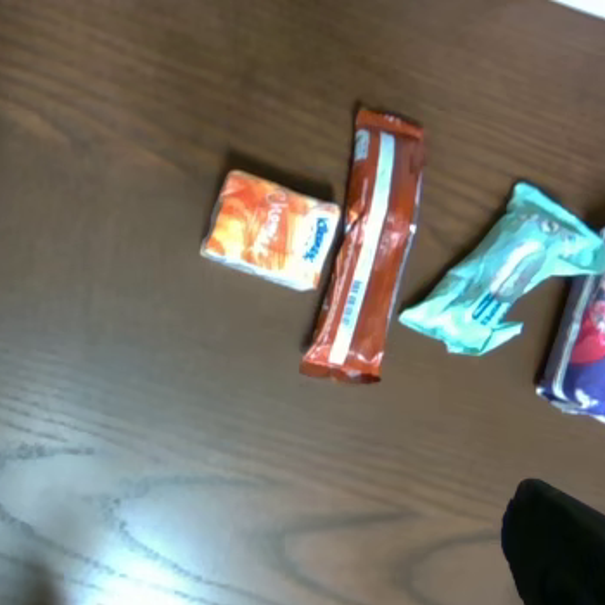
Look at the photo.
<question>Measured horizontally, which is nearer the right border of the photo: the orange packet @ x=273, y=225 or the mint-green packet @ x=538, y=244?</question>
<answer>the mint-green packet</answer>
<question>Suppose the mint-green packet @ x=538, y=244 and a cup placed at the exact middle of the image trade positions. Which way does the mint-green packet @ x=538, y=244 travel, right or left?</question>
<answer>left</answer>
